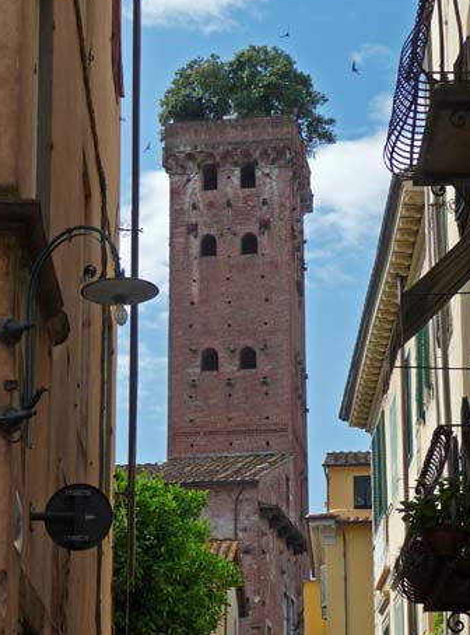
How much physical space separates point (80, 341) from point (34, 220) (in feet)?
20.2

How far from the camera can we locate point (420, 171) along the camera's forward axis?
12.6 metres

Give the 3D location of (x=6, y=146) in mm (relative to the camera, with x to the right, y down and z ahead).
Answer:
(-1146, -858, 8957)

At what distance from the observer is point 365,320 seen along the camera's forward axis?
29492 millimetres

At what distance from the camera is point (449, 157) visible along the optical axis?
487 inches

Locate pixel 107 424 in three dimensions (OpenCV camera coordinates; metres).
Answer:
(-1.37, 1.14, 19.10)

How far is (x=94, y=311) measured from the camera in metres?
17.2

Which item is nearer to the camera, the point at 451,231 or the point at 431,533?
the point at 431,533

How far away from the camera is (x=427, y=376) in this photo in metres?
22.6

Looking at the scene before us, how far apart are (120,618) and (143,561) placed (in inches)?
41.7

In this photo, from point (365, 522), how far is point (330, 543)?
3.12 ft

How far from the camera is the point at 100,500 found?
1037 cm

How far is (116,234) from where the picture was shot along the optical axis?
70.5 ft

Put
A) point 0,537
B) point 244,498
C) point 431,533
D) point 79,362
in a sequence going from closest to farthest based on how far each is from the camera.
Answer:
point 0,537 < point 431,533 < point 79,362 < point 244,498

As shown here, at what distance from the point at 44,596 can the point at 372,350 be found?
19.0 m

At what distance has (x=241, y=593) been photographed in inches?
2139

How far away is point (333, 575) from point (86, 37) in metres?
27.3

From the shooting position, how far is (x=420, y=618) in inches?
986

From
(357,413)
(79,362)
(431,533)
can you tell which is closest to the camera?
(431,533)

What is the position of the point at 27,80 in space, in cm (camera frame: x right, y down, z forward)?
(-109, -124, 937)

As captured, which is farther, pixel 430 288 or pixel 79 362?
pixel 79 362

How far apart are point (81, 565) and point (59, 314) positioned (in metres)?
4.98

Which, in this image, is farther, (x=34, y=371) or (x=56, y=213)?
(x=56, y=213)
